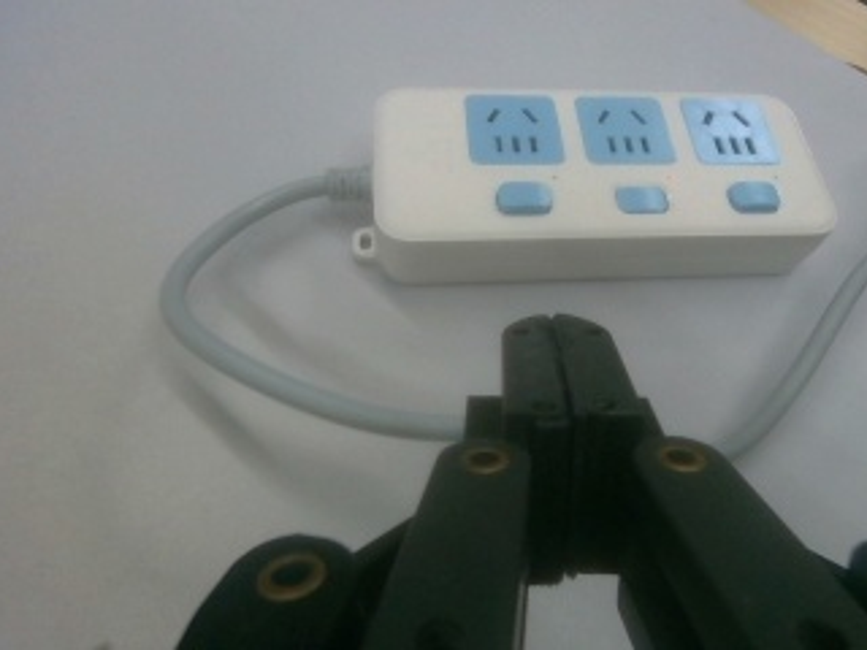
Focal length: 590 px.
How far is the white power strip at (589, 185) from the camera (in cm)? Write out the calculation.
True size: about 16.3 cm
Endpoints: (375, 185), (822, 185)
Apparent size = 822 - 375 = 447 px
Distance = focal length * true size / apparent size = 590 * 16.3 / 447 = 21.5 cm
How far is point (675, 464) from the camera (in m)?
0.071
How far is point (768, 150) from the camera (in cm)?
22.4
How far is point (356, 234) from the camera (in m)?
0.215
